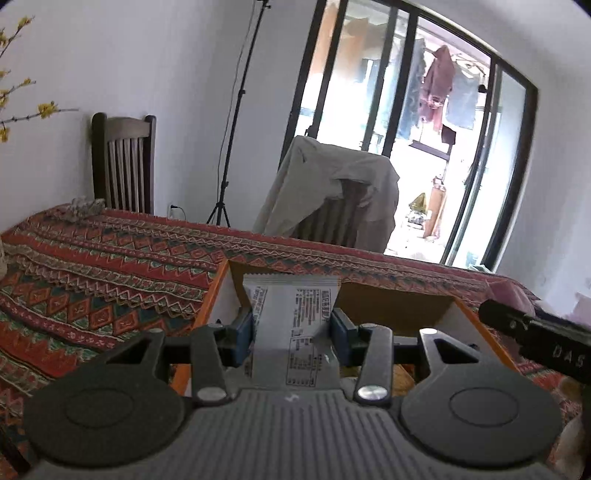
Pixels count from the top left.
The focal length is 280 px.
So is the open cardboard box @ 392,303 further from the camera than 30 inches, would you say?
No.
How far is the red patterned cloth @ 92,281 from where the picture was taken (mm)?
308 millimeters.
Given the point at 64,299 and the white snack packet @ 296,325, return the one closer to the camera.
The white snack packet @ 296,325.
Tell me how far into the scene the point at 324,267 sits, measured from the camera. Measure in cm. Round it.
52 centimeters.
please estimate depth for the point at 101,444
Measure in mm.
33 millimeters.
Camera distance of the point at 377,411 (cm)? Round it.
5 centimeters.
